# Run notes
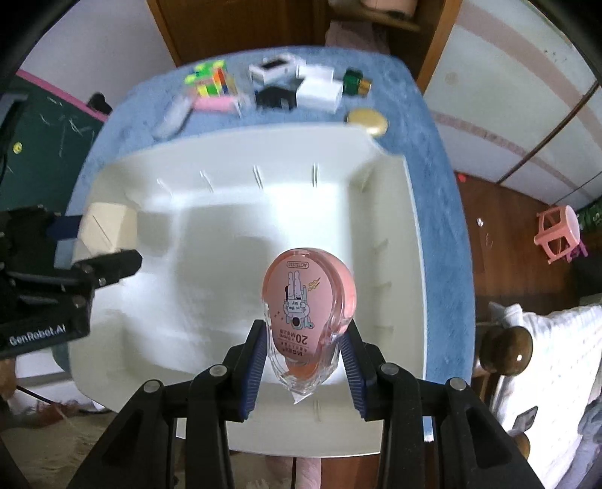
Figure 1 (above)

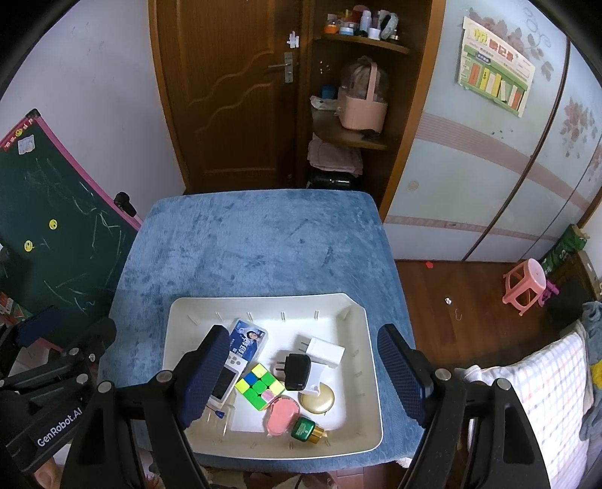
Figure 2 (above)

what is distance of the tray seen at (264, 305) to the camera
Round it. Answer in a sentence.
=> It's about 0.36 m away.
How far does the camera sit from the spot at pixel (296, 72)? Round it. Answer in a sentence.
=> I'd estimate 0.91 m.
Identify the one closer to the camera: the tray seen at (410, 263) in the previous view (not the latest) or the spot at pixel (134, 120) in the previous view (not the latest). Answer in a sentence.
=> It looks like the tray seen at (410, 263) in the previous view (not the latest) is nearer.
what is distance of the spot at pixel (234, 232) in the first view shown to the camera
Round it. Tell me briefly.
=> 0.23 m.
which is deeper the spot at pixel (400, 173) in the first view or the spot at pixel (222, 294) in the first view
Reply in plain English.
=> Looks like the spot at pixel (222, 294) in the first view.
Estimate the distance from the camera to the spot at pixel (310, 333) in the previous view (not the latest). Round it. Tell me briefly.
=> About 0.10 m from the camera.
